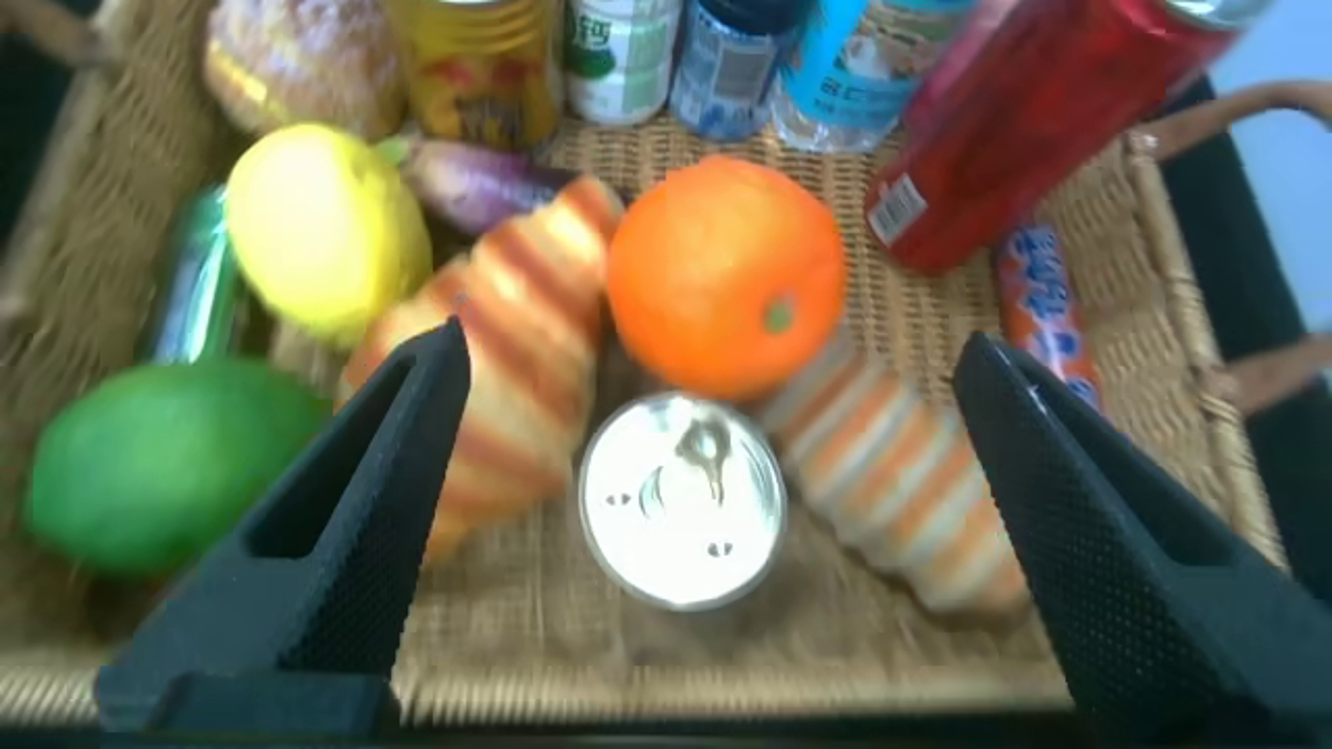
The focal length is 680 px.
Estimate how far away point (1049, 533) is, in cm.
9.7
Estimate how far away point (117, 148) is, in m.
0.231
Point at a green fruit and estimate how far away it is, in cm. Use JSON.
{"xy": [169, 448], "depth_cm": 18.6}
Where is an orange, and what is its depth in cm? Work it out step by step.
Pixel: (723, 267)
Opposite edges: (673, 385), (779, 173)
Apparent span = sqrt((779 - 673)^2 + (385 - 173)^2) = 237 px
Physical span: about 7.1 cm
Distance = focal length * physical span / apparent span = 680 * 7.1 / 237 = 20.4 cm
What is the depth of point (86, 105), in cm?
22.0
